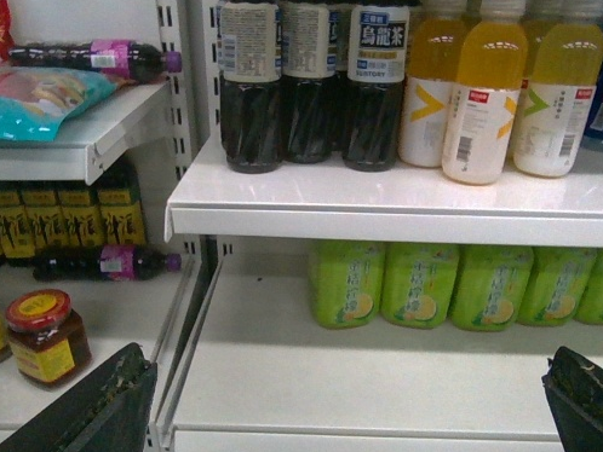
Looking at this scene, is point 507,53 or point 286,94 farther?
point 286,94

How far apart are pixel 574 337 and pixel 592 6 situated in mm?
447

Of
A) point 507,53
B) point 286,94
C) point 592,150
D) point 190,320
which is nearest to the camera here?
point 507,53

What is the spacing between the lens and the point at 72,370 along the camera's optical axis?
60.8 cm

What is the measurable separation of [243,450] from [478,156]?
423 millimetres

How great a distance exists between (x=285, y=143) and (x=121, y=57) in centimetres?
29.9

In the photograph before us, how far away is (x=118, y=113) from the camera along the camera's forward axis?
0.568 m

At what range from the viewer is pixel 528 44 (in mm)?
525

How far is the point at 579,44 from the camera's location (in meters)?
0.498

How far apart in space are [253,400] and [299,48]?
0.414 m

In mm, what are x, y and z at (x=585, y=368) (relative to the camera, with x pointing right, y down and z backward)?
(52, 26, -87)

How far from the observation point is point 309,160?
0.581 m

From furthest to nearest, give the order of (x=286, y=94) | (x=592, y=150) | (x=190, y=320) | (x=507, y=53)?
(x=190, y=320) > (x=592, y=150) > (x=286, y=94) > (x=507, y=53)

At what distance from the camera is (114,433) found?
0.274ft

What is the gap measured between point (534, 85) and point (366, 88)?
0.181m

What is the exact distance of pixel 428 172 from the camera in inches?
22.17

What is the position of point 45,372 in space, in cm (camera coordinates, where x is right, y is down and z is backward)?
(-30.7, 17.7, -57.9)

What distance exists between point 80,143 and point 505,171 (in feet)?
1.500

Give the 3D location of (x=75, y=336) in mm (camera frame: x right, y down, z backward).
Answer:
(-278, 137, -597)

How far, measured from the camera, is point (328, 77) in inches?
21.63

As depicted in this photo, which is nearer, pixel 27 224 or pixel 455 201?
pixel 455 201

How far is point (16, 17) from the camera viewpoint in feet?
2.355

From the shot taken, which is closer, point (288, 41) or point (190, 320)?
point (288, 41)
